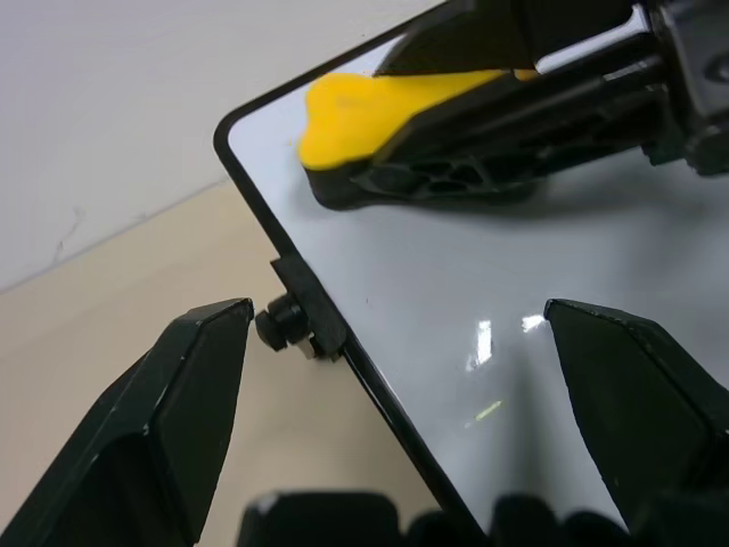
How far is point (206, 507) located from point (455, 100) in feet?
0.335

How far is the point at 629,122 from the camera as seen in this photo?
0.319ft

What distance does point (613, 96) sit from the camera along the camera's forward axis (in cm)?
9.2

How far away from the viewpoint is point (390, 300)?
0.128 metres

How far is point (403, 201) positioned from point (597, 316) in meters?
0.071

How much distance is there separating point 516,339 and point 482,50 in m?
0.077

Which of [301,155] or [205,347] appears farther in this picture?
[301,155]

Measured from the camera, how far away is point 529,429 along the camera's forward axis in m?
0.107

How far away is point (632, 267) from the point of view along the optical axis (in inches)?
4.93

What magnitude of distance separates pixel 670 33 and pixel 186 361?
10.9cm

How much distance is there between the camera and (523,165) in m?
0.110

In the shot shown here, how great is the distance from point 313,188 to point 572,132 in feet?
0.243

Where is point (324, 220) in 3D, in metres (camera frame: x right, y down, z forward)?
(-0.012, -0.018, 0.143)

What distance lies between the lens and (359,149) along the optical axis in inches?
4.98

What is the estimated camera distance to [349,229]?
14.1cm

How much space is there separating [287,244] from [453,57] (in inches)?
2.83

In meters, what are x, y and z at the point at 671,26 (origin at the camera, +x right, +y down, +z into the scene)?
(0.061, -0.049, 0.087)

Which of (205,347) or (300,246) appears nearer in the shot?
(205,347)

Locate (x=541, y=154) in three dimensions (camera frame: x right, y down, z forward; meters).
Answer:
(0.042, -0.029, 0.106)

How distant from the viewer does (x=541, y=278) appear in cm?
12.8
